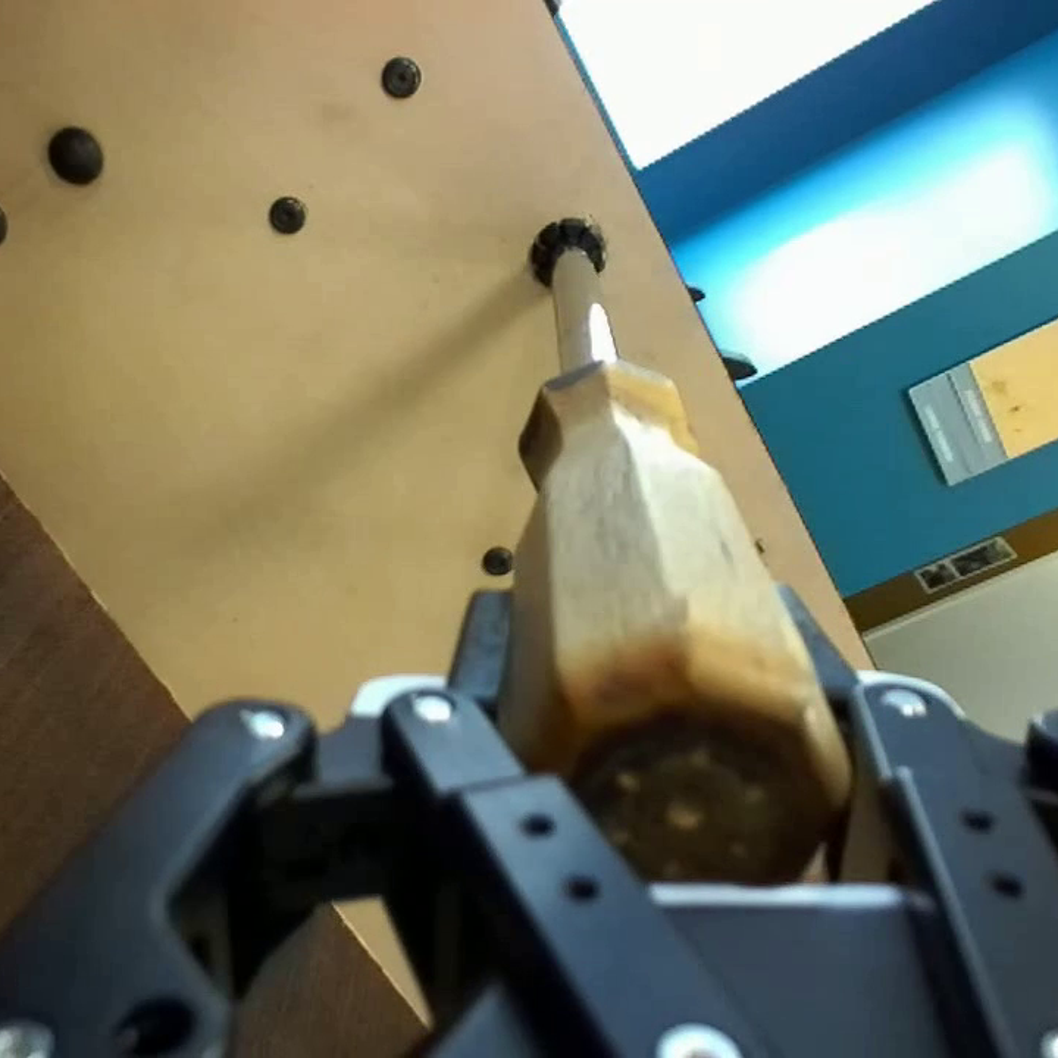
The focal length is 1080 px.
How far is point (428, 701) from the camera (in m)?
0.127
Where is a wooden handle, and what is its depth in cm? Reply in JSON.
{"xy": [660, 703], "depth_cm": 11.1}
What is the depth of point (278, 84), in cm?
40.3
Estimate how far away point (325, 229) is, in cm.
42.4
